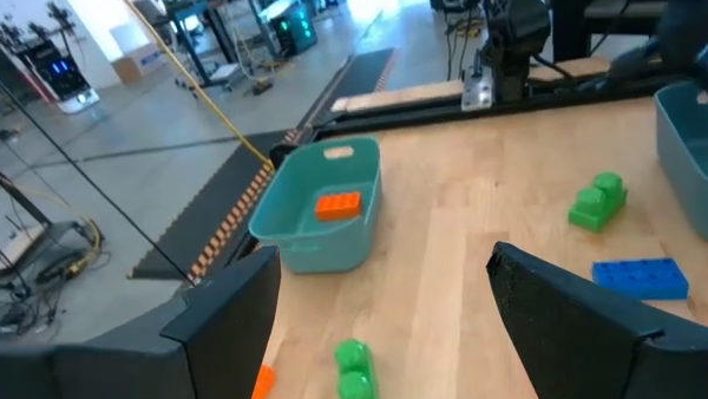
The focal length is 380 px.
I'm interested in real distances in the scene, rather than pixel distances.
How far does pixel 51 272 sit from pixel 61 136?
347.1 cm

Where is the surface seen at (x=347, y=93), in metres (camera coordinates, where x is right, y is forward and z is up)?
(-0.058, 3.313, 0.913)

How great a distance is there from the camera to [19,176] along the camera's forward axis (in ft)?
12.616

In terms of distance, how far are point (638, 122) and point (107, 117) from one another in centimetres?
601.1

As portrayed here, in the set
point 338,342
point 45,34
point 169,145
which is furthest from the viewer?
point 45,34

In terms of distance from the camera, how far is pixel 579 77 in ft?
2.090

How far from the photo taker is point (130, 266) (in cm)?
221.3

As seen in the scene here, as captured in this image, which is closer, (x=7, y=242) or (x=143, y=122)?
(x=7, y=242)

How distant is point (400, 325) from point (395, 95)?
0.566 metres

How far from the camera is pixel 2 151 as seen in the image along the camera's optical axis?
14.771ft

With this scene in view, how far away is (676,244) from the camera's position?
37.3 cm

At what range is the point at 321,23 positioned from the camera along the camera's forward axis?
571.1 centimetres

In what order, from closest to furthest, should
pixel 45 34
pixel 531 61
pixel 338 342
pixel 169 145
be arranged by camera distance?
pixel 338 342 → pixel 531 61 → pixel 169 145 → pixel 45 34

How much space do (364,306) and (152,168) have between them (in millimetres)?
3382

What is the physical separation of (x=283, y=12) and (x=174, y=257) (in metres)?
3.817

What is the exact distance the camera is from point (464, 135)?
0.640m

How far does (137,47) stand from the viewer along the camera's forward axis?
5690mm

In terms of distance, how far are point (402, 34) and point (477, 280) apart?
169.23 inches

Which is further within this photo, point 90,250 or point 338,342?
point 90,250

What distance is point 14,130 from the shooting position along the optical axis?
4.632 meters

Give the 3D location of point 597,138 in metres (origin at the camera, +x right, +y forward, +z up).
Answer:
(0.340, 0.533, 0.085)

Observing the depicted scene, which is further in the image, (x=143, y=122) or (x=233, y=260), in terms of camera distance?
(x=143, y=122)

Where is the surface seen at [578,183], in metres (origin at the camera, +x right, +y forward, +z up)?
(0.280, 0.476, 0.020)
